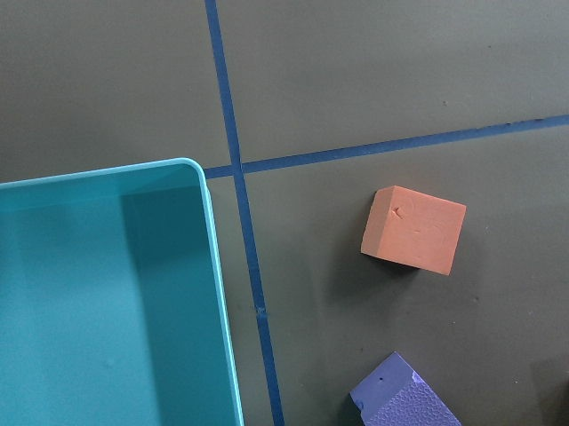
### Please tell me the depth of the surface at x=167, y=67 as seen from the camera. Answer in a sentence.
I'd say 37.8 cm.

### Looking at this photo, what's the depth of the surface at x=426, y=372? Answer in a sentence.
I'd say 39.5 cm.

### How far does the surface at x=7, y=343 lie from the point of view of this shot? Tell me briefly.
Looks like 36.7 cm.

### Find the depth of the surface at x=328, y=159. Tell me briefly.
About 38.8 cm from the camera.

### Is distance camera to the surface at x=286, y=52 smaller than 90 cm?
Yes

